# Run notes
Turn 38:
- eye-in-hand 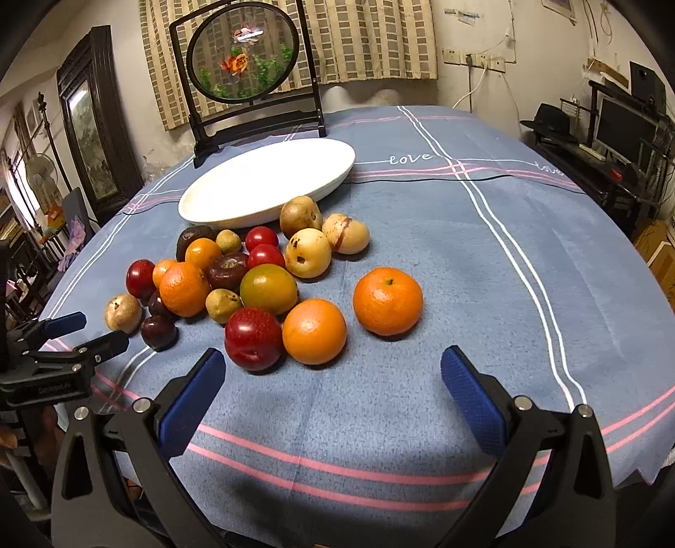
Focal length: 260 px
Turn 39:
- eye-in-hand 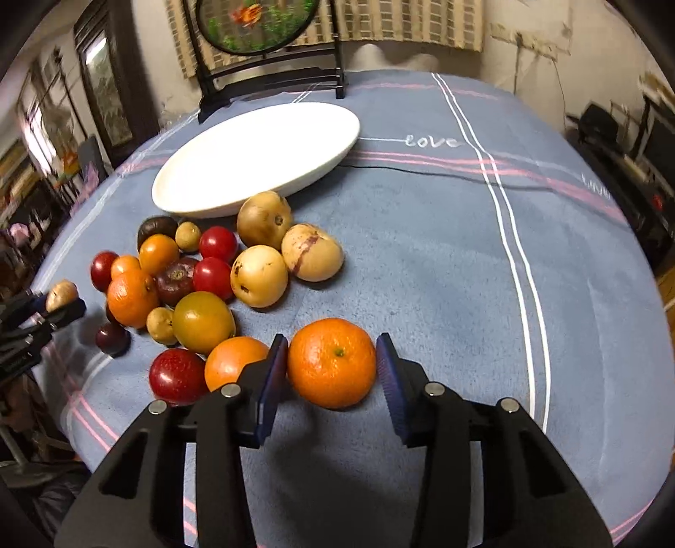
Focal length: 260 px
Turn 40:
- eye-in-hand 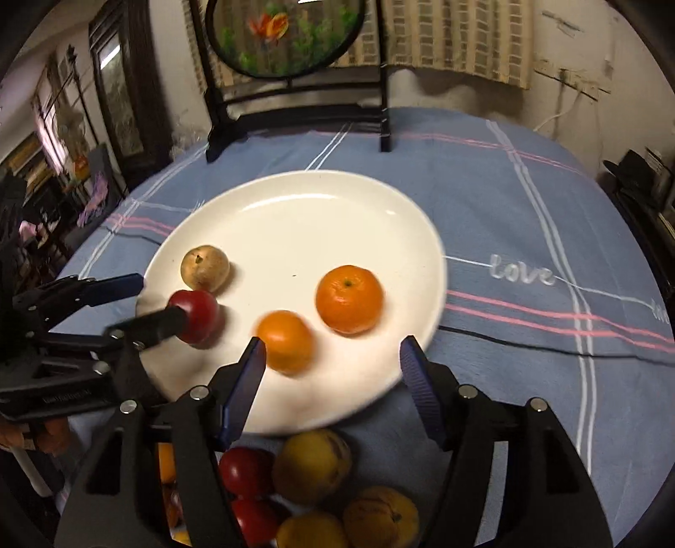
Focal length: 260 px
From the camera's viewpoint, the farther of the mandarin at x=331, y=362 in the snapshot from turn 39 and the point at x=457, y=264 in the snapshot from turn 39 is the point at x=457, y=264 in the snapshot from turn 39.
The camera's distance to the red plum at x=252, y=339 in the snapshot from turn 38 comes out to 5.5 in.
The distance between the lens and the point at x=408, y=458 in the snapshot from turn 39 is 3.9 in.
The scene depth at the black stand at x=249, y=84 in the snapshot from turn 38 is 19.9 in.
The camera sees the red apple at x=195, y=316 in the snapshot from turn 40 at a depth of 6.3 in.
